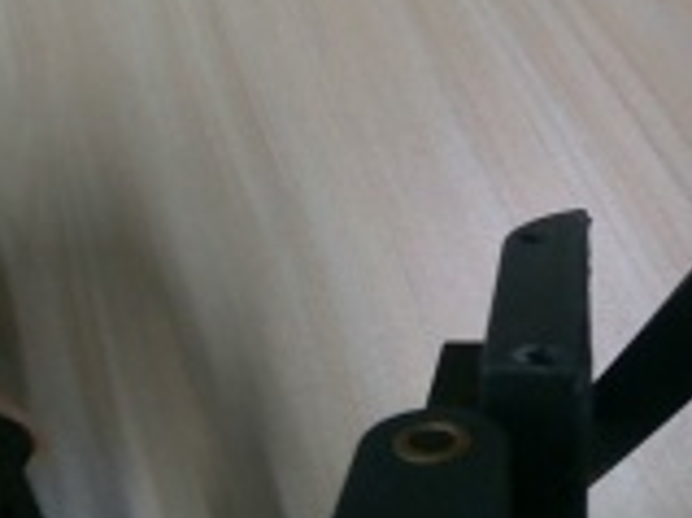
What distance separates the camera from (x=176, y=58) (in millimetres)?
256

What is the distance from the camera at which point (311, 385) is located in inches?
8.12

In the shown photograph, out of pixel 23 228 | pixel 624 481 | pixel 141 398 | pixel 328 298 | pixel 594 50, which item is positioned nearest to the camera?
pixel 624 481

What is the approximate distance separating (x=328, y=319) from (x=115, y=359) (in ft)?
0.201

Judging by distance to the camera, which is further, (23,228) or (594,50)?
(23,228)

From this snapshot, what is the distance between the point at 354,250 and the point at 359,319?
1.5 cm

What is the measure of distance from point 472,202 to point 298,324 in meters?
0.047

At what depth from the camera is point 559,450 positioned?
0.073 m

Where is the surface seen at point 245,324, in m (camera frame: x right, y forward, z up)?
(-0.021, 0.221, -0.014)

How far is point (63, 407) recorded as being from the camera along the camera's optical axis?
0.816 ft

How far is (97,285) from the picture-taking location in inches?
9.92

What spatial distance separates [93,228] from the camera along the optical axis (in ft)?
0.846

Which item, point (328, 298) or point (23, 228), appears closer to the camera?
point (328, 298)

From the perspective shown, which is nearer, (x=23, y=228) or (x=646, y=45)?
(x=646, y=45)

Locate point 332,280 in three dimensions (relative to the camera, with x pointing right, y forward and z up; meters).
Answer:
(-0.002, 0.210, -0.005)

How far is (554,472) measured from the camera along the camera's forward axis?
7.4cm

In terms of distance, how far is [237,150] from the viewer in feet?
0.773

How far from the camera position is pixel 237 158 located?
0.235m

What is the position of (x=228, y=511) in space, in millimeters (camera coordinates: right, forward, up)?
(-23, 212, -53)

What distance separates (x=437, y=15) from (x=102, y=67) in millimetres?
104

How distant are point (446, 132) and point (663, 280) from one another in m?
0.059

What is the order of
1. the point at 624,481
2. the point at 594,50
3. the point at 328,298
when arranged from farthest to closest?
the point at 328,298 → the point at 594,50 → the point at 624,481

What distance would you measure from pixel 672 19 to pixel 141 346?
0.143 meters
